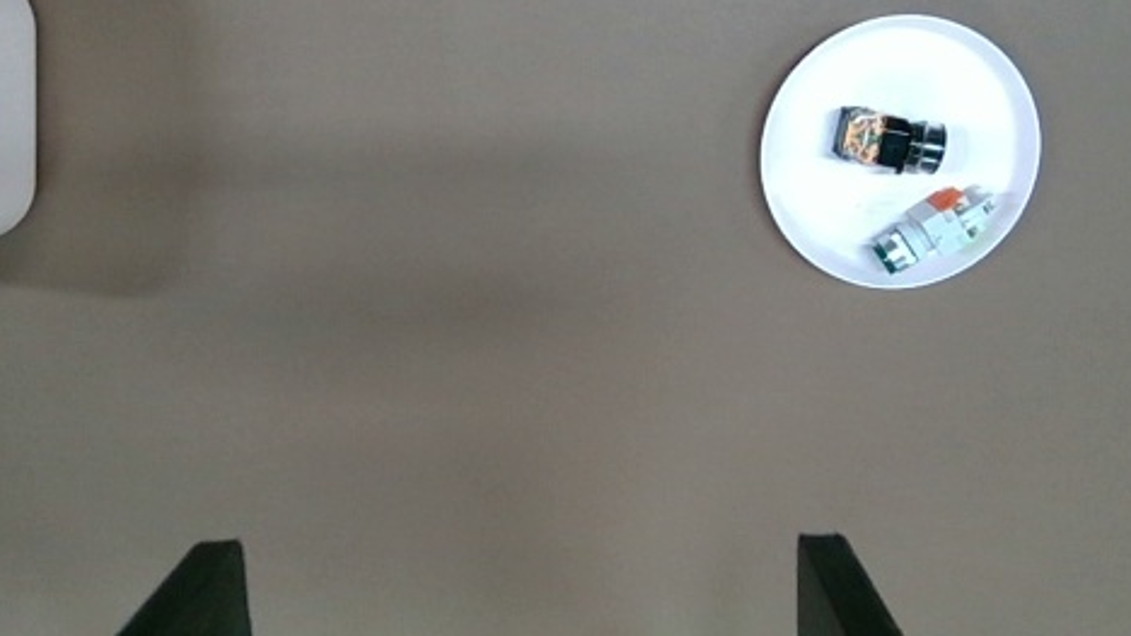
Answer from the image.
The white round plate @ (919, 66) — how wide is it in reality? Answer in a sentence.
I'd estimate 18.4 centimetres.

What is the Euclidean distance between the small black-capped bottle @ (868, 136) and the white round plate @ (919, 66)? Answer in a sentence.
I get 6.2 centimetres.

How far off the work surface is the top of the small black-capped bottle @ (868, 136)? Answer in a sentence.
It reaches 3.2 centimetres.

